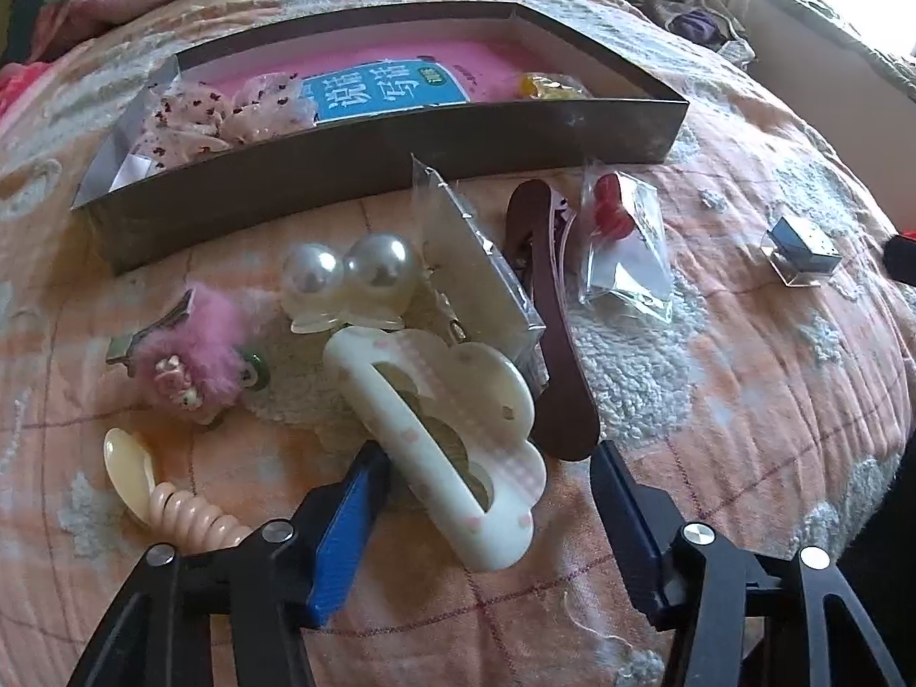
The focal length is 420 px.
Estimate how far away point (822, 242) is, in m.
0.170
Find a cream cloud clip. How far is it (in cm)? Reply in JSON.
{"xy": [438, 419], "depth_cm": 10.3}
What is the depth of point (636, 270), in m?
0.161
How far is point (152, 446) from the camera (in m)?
0.103
